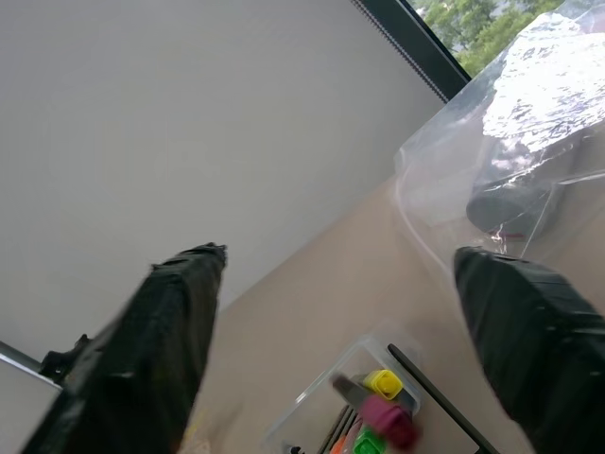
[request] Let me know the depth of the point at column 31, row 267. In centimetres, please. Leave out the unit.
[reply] 79.5
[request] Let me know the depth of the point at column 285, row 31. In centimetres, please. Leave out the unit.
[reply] 55.7
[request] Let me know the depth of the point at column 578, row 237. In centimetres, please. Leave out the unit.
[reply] 22.0
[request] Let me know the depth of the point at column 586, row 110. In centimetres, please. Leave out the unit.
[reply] 20.2
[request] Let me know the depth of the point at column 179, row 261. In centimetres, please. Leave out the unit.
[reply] 8.3
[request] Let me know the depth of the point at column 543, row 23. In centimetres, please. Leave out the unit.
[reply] 27.5
